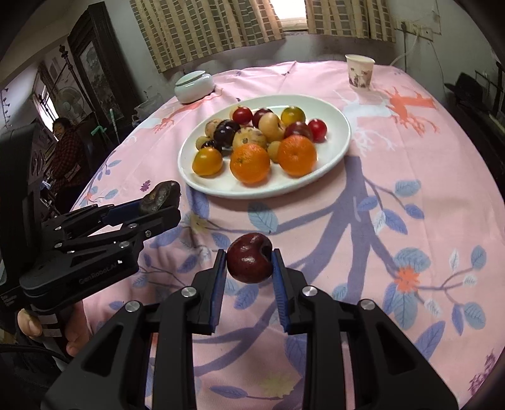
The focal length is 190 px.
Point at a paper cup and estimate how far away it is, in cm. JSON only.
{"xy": [360, 66], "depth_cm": 29.5}
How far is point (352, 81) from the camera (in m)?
0.348
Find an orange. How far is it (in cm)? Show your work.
Pixel: (249, 162)
Edge pixels: (230, 163), (270, 163)
Size in pixels = 270 - 230 = 40 px
Real size ~ 4.5 cm
Depth = focal length * real size / size in pixels = 190 * 4.5 / 40 = 21.4 cm
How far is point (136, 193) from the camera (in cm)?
31.1
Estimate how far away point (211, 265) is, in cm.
18.2
